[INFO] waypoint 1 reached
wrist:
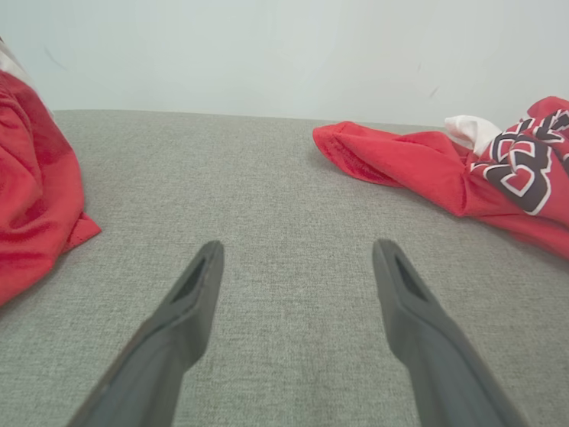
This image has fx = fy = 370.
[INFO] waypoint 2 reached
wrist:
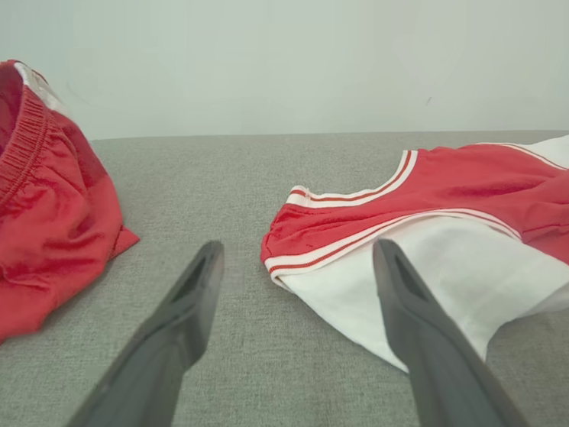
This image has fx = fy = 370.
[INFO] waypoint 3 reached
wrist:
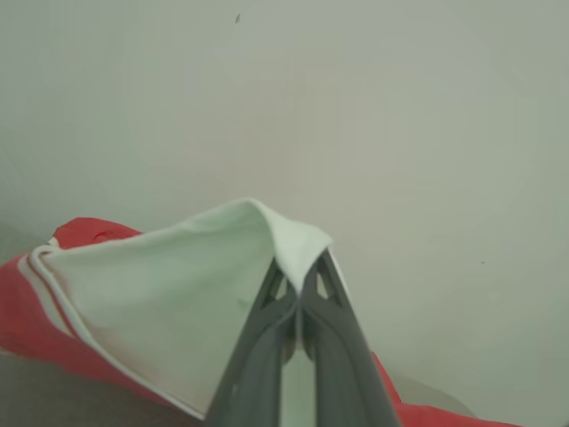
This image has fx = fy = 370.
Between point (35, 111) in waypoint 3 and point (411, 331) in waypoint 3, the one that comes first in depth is point (35, 111) in waypoint 3.
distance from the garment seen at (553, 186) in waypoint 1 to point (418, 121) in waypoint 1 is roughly 43.8 cm
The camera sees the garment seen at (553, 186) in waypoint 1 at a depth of 23.3 cm.
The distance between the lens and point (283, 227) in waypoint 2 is 26.1 cm.
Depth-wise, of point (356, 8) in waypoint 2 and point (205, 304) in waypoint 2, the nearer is point (205, 304) in waypoint 2.
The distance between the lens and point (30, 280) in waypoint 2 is 22.9 cm.
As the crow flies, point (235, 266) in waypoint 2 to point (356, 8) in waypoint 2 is 50.5 cm.
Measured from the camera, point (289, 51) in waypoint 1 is 59.1 cm away.
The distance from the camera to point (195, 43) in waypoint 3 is 43.7 cm.
